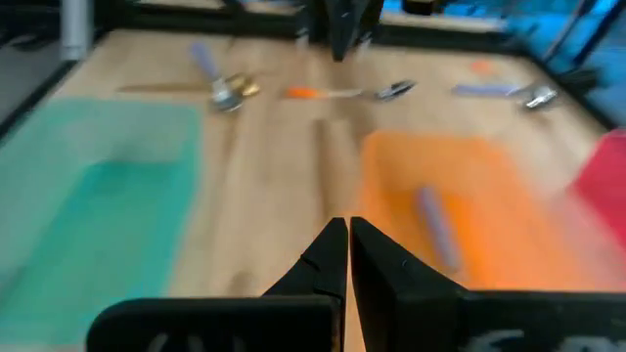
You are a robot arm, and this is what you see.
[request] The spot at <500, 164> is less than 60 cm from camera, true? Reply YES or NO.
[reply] YES
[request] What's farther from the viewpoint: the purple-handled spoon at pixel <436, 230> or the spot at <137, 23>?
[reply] It's the spot at <137, 23>.
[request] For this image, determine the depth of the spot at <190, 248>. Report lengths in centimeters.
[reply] Close to 25.8 cm.
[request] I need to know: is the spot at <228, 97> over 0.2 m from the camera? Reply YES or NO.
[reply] YES
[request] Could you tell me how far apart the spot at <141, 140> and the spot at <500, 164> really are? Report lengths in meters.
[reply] I get 0.405 m.
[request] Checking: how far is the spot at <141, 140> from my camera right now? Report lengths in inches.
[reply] It's about 13.3 in away.
